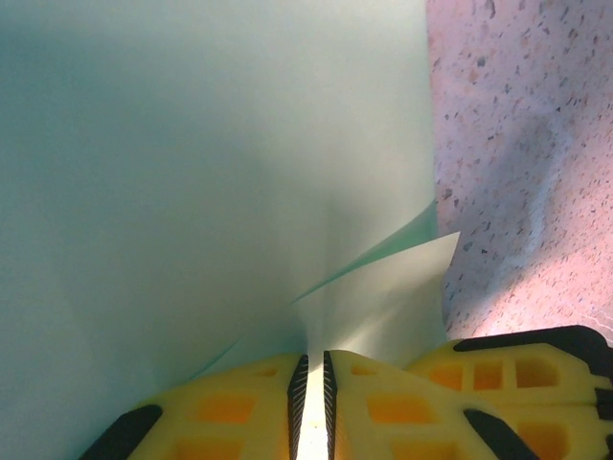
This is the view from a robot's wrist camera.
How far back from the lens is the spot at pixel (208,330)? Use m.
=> Roughly 0.07 m
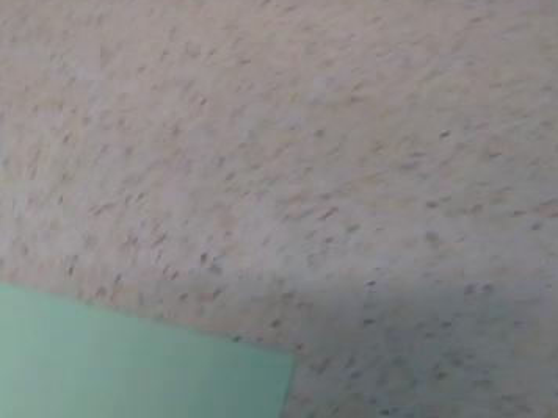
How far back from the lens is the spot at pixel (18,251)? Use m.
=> Roughly 0.24 m
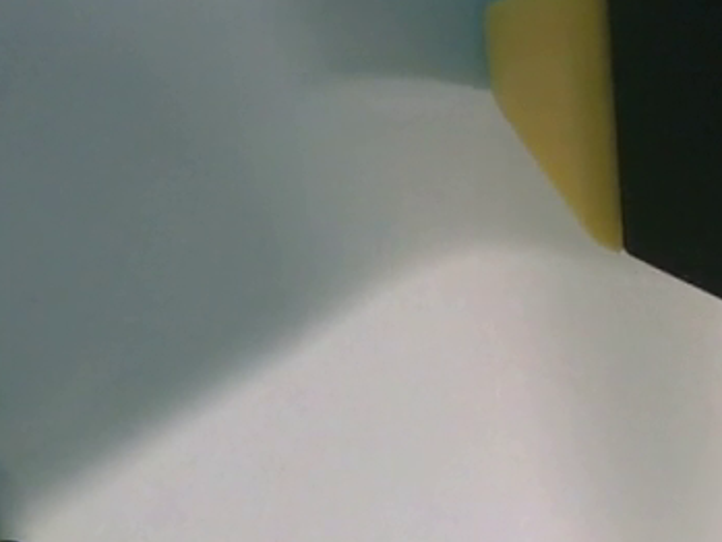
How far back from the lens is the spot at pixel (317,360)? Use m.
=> Roughly 0.12 m
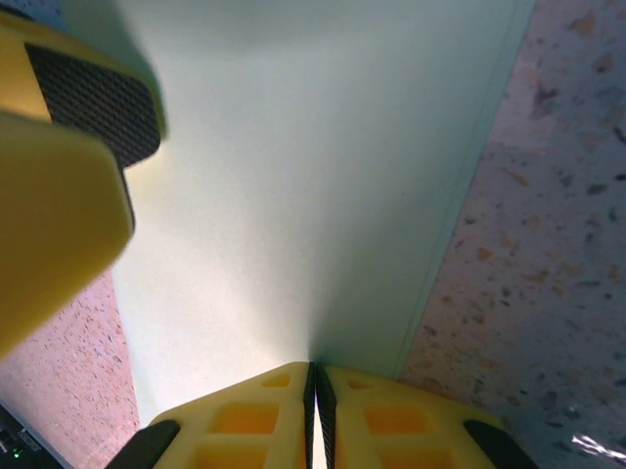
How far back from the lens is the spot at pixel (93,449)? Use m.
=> Roughly 0.28 m
